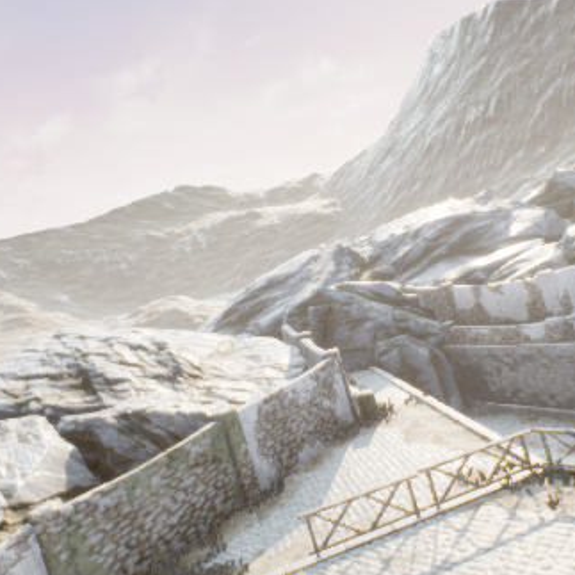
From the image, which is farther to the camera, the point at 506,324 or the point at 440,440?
the point at 506,324

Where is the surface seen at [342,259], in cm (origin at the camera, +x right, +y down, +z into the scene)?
(397, -213, 4104)

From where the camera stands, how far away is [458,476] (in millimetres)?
16051

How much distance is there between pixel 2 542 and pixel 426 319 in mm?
24489

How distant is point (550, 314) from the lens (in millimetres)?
27399

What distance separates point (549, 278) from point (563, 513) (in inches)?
596

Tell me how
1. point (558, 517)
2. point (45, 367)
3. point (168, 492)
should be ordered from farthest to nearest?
point (45, 367), point (168, 492), point (558, 517)

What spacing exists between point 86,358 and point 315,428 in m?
12.0

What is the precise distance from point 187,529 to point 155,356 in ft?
38.6

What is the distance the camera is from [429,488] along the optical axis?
17.3 meters

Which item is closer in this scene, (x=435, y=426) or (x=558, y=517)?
(x=558, y=517)

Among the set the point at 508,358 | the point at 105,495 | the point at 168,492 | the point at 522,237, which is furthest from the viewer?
the point at 522,237

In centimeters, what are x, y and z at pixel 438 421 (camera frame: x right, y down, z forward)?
(574, 502, 2202)

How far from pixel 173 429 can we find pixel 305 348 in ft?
30.7

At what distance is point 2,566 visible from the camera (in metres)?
14.4

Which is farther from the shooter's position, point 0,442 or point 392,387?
point 392,387

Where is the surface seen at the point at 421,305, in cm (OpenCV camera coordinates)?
(805, 101, 3455)

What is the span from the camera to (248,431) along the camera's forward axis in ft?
66.4

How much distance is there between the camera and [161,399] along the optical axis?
2297cm

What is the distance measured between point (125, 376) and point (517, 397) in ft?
62.0

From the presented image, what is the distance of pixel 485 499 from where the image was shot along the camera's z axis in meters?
15.9

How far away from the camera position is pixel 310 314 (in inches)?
1335

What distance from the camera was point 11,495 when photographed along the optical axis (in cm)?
1653
